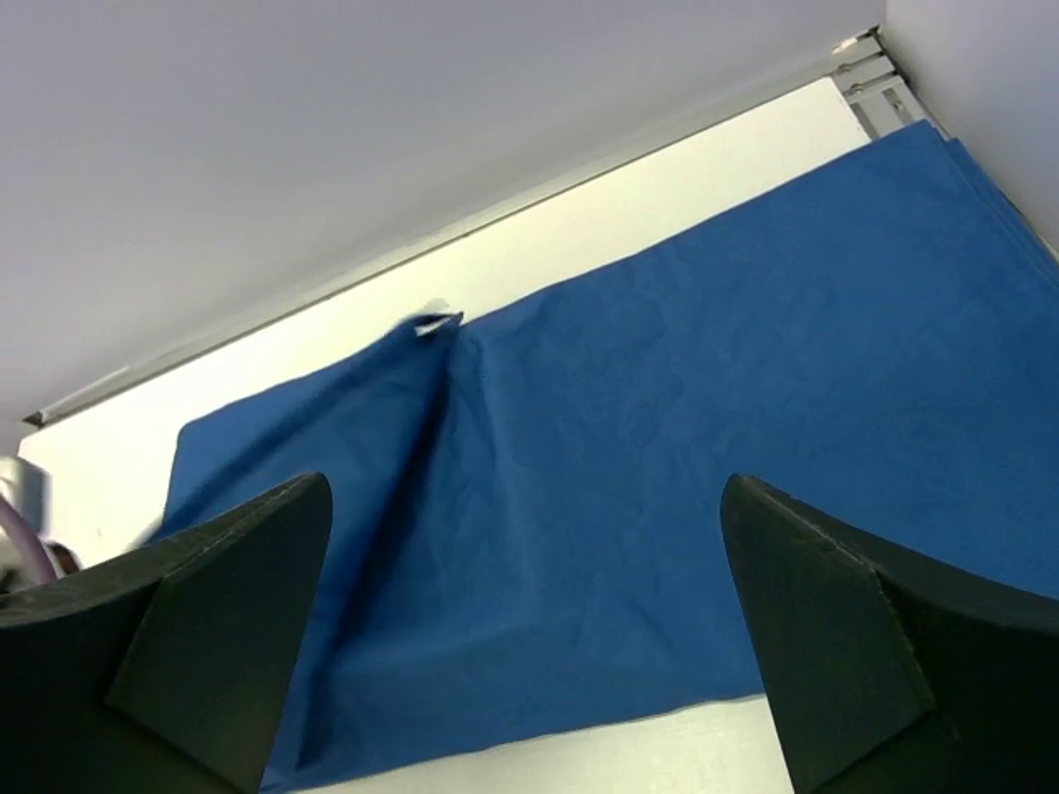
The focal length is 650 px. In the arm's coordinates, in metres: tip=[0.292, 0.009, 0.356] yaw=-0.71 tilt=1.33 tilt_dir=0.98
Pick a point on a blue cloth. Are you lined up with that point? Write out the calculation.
Blue cloth: pixel (844, 339)
Spot straight below the gripper: (740, 624)
Error right in the picture ≈ 0.100 m
Error up in the picture ≈ 0.199 m
Picture right, in the arm's axes = (cos(yaw), sin(yaw)) = (cos(-0.71), sin(-0.71)) = (0.758, -0.652)
Picture up, in the arm's axes = (-sin(yaw), cos(yaw)) = (0.652, 0.758)
Move = error right × picture right + error up × picture up = 0.100 × (0.758, -0.652) + 0.199 × (0.652, 0.758) = (0.206, 0.086) m
Target = tip + move = (0.292, 0.009) + (0.206, 0.086) = (0.498, 0.095) m
Length of the move = √(0.206² + 0.086²) = 0.223 m
Lined up (within 0.02 m)? 0.223 ≥ 0.02, so no
